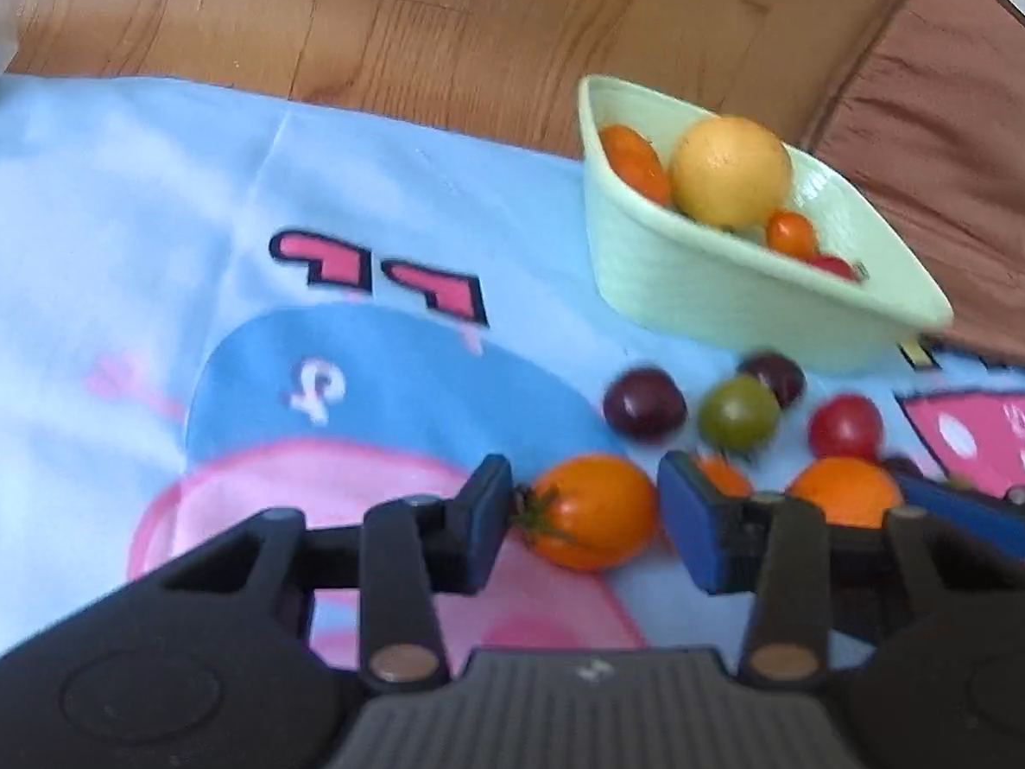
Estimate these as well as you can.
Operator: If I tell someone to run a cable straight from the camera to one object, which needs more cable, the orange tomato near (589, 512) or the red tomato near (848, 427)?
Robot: the red tomato
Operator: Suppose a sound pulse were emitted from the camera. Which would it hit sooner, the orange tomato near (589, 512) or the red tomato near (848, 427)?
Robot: the orange tomato
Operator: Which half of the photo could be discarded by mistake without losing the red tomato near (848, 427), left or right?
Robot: left
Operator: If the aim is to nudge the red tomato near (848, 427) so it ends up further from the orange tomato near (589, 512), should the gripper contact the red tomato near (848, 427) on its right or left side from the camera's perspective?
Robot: left
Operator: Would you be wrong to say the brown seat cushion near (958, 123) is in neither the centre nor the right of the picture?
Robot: yes
